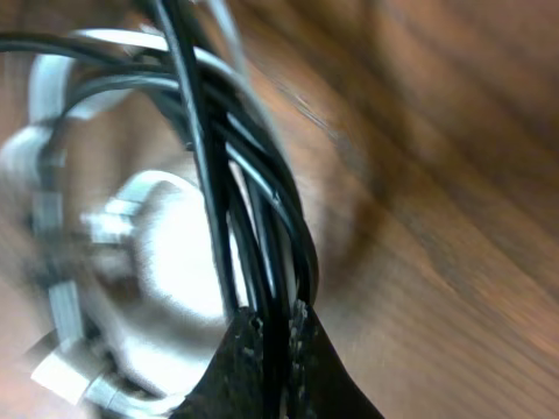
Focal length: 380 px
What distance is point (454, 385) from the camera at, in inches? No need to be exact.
Roughly 6 in.
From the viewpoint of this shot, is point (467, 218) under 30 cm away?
yep
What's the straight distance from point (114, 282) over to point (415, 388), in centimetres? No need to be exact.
They're about 13 cm apart.
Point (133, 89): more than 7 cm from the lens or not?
yep
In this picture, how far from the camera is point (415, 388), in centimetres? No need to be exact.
I'd say 14 cm.
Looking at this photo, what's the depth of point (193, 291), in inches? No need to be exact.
Looks like 6 in.
